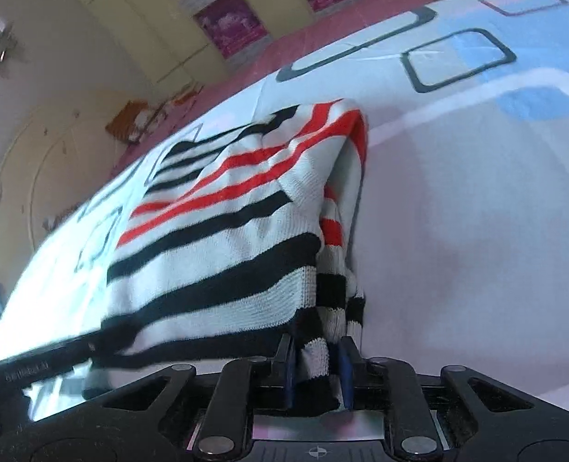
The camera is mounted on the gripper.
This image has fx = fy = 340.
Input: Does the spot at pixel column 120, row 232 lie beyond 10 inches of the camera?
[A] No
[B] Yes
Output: [B]
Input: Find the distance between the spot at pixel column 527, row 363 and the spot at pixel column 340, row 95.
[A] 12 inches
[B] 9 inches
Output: [A]
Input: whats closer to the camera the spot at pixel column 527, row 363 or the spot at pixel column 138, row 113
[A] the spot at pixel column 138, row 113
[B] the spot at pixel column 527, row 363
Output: [B]
